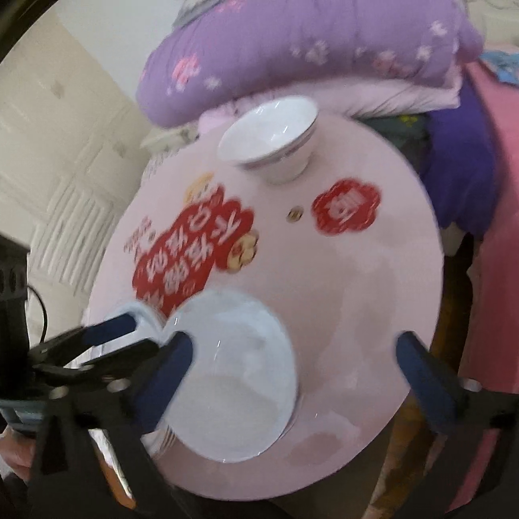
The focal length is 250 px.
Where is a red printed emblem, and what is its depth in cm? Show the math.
Pixel: (347, 208)
Opposite edges: (311, 211), (380, 200)
Apparent size = √((380 - 311)² + (211 - 200)²) = 70 px
True size ≈ 7.4 cm
Depth = focal length · true size / apparent size = 250 · 7.4 / 70 = 26.4 cm
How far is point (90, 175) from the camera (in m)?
1.273
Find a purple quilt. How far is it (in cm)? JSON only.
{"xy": [254, 54], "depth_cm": 39.0}
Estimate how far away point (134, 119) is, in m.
1.461
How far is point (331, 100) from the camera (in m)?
0.528
